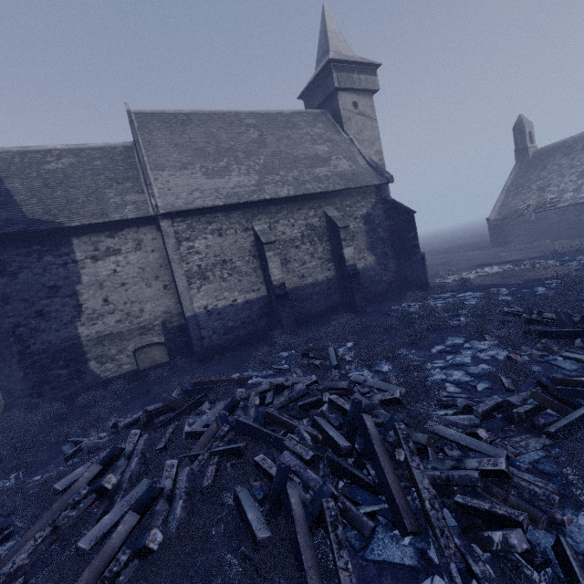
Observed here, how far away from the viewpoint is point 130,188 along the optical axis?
13.6 metres

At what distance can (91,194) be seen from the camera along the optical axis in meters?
12.9

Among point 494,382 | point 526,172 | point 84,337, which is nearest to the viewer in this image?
point 494,382

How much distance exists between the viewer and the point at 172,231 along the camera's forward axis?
1302 centimetres

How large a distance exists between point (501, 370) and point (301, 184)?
1236cm

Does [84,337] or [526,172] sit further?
[526,172]

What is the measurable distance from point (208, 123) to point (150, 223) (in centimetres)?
750

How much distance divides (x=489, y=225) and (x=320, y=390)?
107ft

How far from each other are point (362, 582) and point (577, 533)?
2.43 metres

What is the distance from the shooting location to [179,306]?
1387 centimetres

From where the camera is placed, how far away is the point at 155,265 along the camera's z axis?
13.4 metres

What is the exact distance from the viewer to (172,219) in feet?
42.8

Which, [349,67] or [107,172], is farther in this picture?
[349,67]

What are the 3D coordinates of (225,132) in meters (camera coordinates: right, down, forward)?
(-3.77, -9.07, 16.62)

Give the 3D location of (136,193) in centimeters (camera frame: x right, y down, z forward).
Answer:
(-716, -451, 1344)

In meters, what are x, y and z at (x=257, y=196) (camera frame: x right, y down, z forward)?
(-1.68, -4.67, 14.31)

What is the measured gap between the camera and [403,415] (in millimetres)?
5484

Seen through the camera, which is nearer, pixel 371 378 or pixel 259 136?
pixel 371 378

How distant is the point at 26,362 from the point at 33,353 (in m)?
0.42

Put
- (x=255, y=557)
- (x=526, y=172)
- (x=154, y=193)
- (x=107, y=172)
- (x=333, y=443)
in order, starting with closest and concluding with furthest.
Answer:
(x=255, y=557)
(x=333, y=443)
(x=154, y=193)
(x=107, y=172)
(x=526, y=172)

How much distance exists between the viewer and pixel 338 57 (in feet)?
61.4

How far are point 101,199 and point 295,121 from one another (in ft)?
41.3

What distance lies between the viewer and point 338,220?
1571cm
